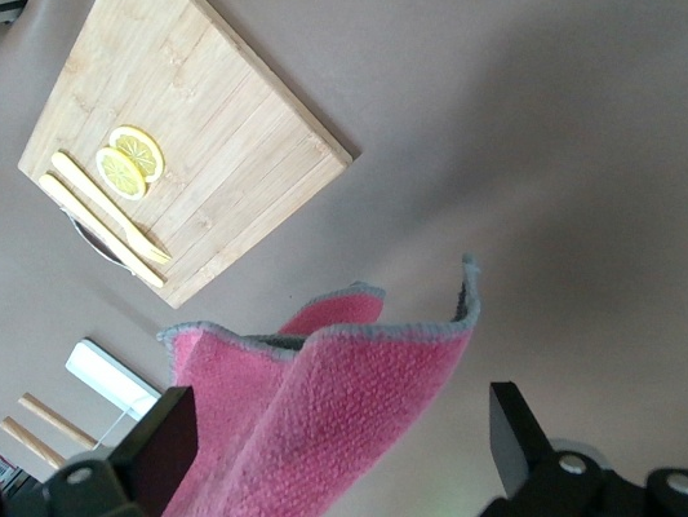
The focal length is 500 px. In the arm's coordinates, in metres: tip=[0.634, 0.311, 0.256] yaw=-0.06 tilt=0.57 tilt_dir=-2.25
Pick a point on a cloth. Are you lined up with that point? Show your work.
Cloth: pixel (310, 415)
Spot straight below the gripper: (344, 390)
Offset right in the image ≈ -0.008 m
Offset up in the image ≈ -0.003 m
Image right, in the arm's axes = (cos(yaw), sin(yaw)) = (cos(-0.06), sin(-0.06)) = (0.998, -0.060)
Image up, in the arm's axes = (-sin(yaw), cos(yaw)) = (0.060, 0.998)
Move = offset right · image right + offset up · image up = -0.008 · (0.998, -0.060) + (-0.003) · (0.060, 0.998) = (-0.008, -0.003) m
Goal = tip + move = (0.634, 0.311) + (-0.008, -0.003) = (0.626, 0.308) m
Length of the move = √((-0.008)² + (-0.003)²) = 0.009 m
Lined up (within 0.02 m)? 0.009 < 0.02, so yes
